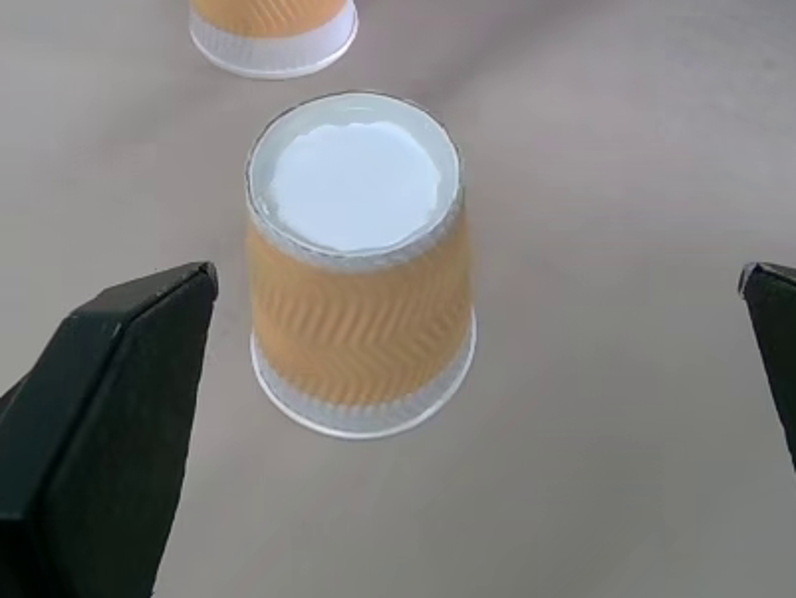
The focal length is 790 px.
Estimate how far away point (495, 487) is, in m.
0.226
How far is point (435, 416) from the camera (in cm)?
23.8
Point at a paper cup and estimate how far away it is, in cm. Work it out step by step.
Pixel: (364, 326)
Endpoints: (250, 271), (468, 260)
Size in pixels = √((468 − 250)² + (271 − 260)²) = 218 px
Physical size ≈ 5.6 cm
Depth = focal length × physical size / size in pixels = 790 × 5.6 / 218 = 20.3 cm
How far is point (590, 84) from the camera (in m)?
0.323
